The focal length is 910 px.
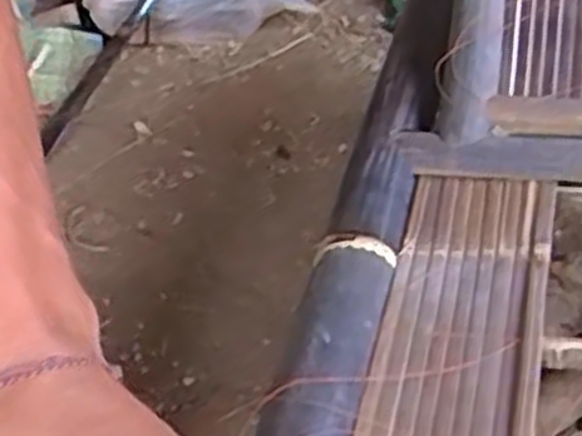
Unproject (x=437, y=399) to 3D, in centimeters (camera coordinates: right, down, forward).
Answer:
(10.7, 13.2, 67.0)

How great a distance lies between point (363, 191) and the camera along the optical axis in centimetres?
80.9

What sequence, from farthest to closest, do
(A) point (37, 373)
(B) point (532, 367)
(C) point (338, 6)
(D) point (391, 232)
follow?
(C) point (338, 6)
(D) point (391, 232)
(B) point (532, 367)
(A) point (37, 373)

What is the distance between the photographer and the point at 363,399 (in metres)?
0.671

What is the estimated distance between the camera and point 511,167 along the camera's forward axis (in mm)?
825

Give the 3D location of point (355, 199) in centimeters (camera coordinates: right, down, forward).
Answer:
(5.8, -1.6, 80.9)

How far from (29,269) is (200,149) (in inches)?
44.09

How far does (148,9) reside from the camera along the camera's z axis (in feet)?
5.161

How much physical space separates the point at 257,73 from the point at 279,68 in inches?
1.55

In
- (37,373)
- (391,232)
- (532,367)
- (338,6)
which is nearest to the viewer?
(37,373)

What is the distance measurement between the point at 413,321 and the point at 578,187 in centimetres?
21.5

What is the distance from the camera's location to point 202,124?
4.720 feet

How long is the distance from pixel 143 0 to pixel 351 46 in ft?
1.165

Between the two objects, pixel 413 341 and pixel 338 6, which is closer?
pixel 413 341

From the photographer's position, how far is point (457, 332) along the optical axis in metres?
0.717

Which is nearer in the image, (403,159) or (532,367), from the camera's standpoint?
(532,367)

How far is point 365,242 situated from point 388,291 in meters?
0.045

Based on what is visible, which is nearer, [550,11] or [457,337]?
[457,337]

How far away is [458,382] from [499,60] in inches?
13.40

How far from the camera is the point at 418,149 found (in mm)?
851

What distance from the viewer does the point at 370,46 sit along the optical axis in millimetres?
1571

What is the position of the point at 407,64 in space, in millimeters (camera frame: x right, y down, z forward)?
(125, -166, 975)

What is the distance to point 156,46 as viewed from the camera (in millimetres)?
1618
